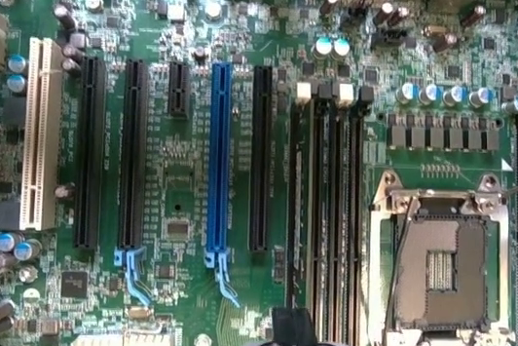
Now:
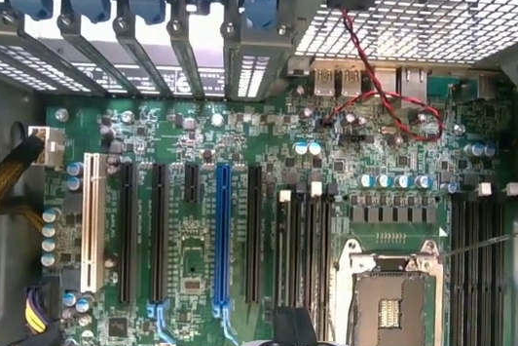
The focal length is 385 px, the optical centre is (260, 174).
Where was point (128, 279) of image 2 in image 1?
[87, 214]
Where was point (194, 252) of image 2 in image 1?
[180, 184]
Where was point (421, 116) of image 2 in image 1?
[479, 9]
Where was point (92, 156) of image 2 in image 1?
[41, 43]
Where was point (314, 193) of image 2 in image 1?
[343, 99]
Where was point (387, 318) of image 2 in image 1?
[437, 277]
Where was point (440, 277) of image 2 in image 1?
[505, 223]
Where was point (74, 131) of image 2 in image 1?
[22, 18]
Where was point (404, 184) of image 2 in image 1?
[458, 98]
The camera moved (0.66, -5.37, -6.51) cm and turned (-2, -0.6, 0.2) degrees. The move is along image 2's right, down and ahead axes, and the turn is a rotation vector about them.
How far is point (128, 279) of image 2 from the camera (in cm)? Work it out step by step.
Match in image 1: (87, 214)
Lens distortion: small
Without the rotation = (87, 214) rotated by (2, 0.6, -0.2) degrees = (92, 201)
Shift in y = 201 − 279 = -78 px
Pixels from centre = 201 − 174 = 27 px
Depth = (focal length × move down − pixels from centre × move ahead) ÷ shift = (385 × (-5.37) − 27 × (-6.51)) ÷ (-78) = (-2067.45 − (-175.77)) ÷ (-78) = -1891.68 ÷ (-78) = 24.3 cm
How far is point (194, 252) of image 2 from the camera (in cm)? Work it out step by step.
Match in image 1: (180, 184)
Lens distortion: small
Without the rotation = (180, 184) rotated by (2, 0.6, -0.2) degrees = (184, 171)
Shift in y = 171 − 252 = -81 px
Pixels from centre = 171 − 174 = -3 px
Depth = (focal length × move down − pixels from centre × move ahead) ÷ shift = (385 × (-5.37) − (-3) × (-6.51)) ÷ (-81) = (-2067.45 − 19.53) ÷ (-81) = -2086.98 ÷ (-81) = 25.8 cm
